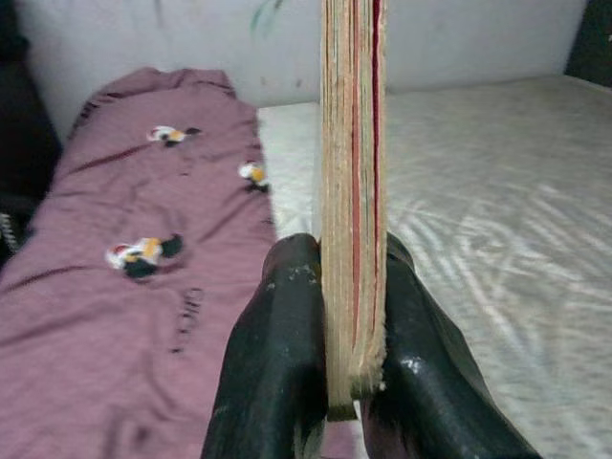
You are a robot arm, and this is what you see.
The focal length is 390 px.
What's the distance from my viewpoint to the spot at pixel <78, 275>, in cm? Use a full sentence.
The range from the camera to the spot at pixel <78, 275> is 61.0cm.

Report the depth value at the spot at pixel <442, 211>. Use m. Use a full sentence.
From the viewpoint of this photo, the spot at pixel <442, 211> is 0.748m away.

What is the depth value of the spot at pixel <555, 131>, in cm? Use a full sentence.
In this image, the depth of the spot at pixel <555, 131> is roughly 103.7cm.

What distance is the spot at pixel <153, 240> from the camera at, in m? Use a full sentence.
The spot at pixel <153, 240> lies at roughly 0.662m from the camera.

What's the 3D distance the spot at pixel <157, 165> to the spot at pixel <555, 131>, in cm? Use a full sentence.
The spot at pixel <157, 165> and the spot at pixel <555, 131> sit about 102.0cm from each other.

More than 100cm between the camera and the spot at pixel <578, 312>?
nope

